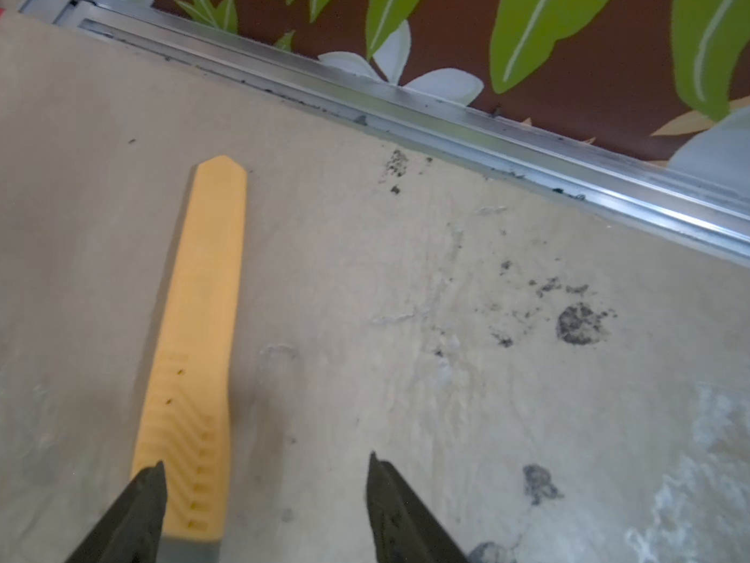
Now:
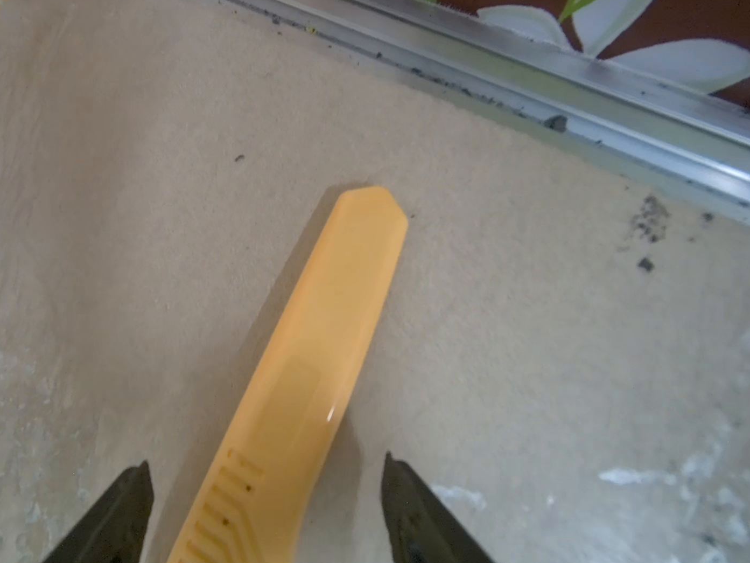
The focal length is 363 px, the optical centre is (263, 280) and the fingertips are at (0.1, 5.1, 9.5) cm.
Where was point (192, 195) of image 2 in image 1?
[96, 167]
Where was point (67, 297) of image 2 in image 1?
out of view
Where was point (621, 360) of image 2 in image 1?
[382, 248]
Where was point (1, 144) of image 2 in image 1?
out of view
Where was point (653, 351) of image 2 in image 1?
[401, 241]
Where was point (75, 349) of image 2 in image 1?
out of view
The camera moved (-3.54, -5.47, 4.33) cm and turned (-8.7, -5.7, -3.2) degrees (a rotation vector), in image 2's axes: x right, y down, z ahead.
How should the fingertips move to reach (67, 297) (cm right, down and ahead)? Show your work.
Same point in image 1: out of view, so can't triangulate
Depth ≈ 13.8 cm
Right of the camera = (x - centre x) * depth / focal length = (67 - 263) * 13.8 / 363 = -7.5 cm
Down from the camera = (y - centre y) * depth / focal length = (297 - 280) * 13.8 / 363 = 0.6 cm
Offset = (right, down, depth) - fingertips = (-7.5, 0.6, 13.8) - (0.1, 5.1, 9.5) = (-7.6, -4.5, 4.3) cm
If I closed now, would that point be between the fingertips? no
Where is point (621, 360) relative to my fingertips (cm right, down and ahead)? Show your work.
Same point in image 1: (382, 248)
Lens distortion: small
Corrected for the turn = (382, 248) rotated by (8.7, 5.7, 3.2) degrees = (430, 197)
Parallax in x = 430 - 621 = -191 px
Pixels from centre = 430 - 263 = 167 px
Depth = (focal length * move right - pixels from centre * move ahead) / parallax = (363 * (-3.54) - 167 * 4.33) / (-191) = (-1285.02 - 723.11) / (-191) = -2008.13 / (-191) = 10.5 cm
Right of the camera ≈ 10.4 cm
Down from the camera ≈ 2.1 cm
Offset = (right, down, depth) - fingertips = (10.4, 2.1, 10.5) - (0.1, 5.1, 9.5) = (10.3, -3.0, 1.0) cm
If I closed now, would that point be between the fingertips? no
